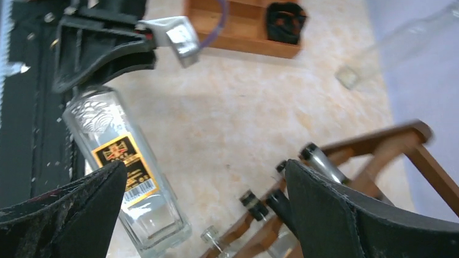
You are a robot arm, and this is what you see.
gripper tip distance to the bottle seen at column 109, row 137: 18.4 cm
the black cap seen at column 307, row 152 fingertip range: 30.6 cm
